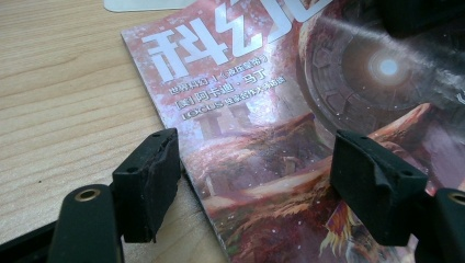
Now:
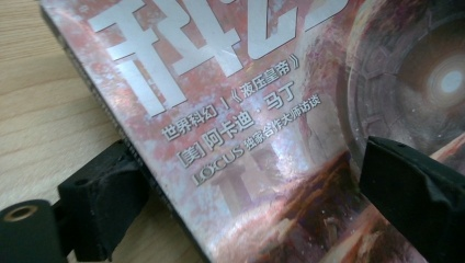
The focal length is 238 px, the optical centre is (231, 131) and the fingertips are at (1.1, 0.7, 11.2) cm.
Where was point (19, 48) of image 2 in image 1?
[103, 44]
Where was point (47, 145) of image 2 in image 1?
[116, 106]
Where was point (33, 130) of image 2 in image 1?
[107, 96]
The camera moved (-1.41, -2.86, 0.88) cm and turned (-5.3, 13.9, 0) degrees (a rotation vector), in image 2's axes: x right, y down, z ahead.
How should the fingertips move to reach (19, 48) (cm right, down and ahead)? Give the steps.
In image 1: (103, 44)
Lens distortion: small
Without the rotation = (103, 44) rotated by (5.3, -13.9, 0) degrees = (7, -2)
Parallax in y = -2 - 48 = -50 px
Pixels from centre = -2 - 131 = -133 px
Depth = (focal length * move down - pixels from centre * move ahead) / parallax = (238 * (-2.86) - (-133) * 0.88) / (-50) = (-680.68 - (-117.04)) / (-50) = -563.64 / (-50) = 11.3 cm
Right of the camera = (x - centre x) * depth / focal length = (19 - 231) * 11.3 / 238 = -10.1 cm
Down from the camera = (y - centre y) * depth / focal length = (48 - 131) * 11.3 / 238 = -3.9 cm
Offset = (right, down, depth) - fingertips = (-10.1, -3.9, 11.3) - (1.1, 0.7, 11.2) = (-11.2, -4.6, 0.1) cm
Between the fingers? no
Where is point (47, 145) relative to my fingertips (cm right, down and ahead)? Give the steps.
In image 1: (116, 106)
Lens distortion: small
Without the rotation = (116, 106) rotated by (5.3, -13.9, 0) degrees = (31, 77)
Parallax in y = 77 - 145 = -68 px
Pixels from centre = 77 - 131 = -54 px
Depth = (focal length * move down - pixels from centre * move ahead) / parallax = (238 * (-2.86) - (-54) * 0.88) / (-68) = (-680.68 - (-47.52)) / (-68) = -633.16 / (-68) = 9.3 cm
Right of the camera = (x - centre x) * depth / focal length = (47 - 231) * 9.3 / 238 = -7.2 cm
Down from the camera = (y - centre y) * depth / focal length = (145 - 131) * 9.3 / 238 = 0.5 cm
Offset = (right, down, depth) - fingertips = (-7.2, 0.5, 9.3) - (1.1, 0.7, 11.2) = (-8.3, -0.2, -1.9) cm
Between the fingers? no
